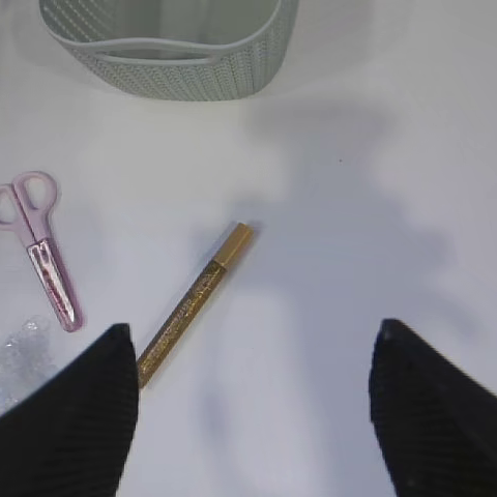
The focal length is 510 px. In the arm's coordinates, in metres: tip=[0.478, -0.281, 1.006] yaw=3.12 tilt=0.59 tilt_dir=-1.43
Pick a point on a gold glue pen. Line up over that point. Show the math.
Gold glue pen: at (238, 240)
Spot straight below the gripper: (280, 317)
Offset right in the picture ≈ -0.028 m
Offset up in the picture ≈ 0.051 m
Picture right, in the arm's axes = (cos(yaw), sin(yaw)) = (cos(3.12), sin(3.12)) = (-1.000, 0.022)
Picture up, in the arm's axes = (-sin(yaw), cos(yaw)) = (-0.022, -1.000)
Move = offset right × picture right + offset up × picture up = -0.028 × (-1.000, 0.022) + 0.051 × (-0.022, -1.000) = (0.027, -0.052) m
New position = tip + move = (0.478, -0.281) + (0.027, -0.052) = (0.505, -0.333) m
Length of the move = √(0.027² + (-0.052)²) = 0.059 m
Already lined up (within 0.02 m)? 0.059 ≥ 0.02, so no
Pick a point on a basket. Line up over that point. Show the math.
Basket: at (208, 51)
Spot straight below the gripper: (280, 317)
Offset right in the picture ≈ -0.036 m
Offset up in the picture ≈ 0.149 m
Picture right, in the arm's axes = (cos(yaw), sin(yaw)) = (cos(3.12), sin(3.12)) = (-1.000, 0.022)
Picture up, in the arm's axes = (-sin(yaw), cos(yaw)) = (-0.022, -1.000)
Move = offset right × picture right + offset up × picture up = -0.036 × (-1.000, 0.022) + 0.149 × (-0.022, -1.000) = (0.033, -0.150) m
New position = tip + move = (0.478, -0.281) + (0.033, -0.150) = (0.511, -0.431) m
Length of the move = √(0.033² + (-0.150)²) = 0.154 m
Already lined up (within 0.02 m)? 0.154 ≥ 0.02, so no
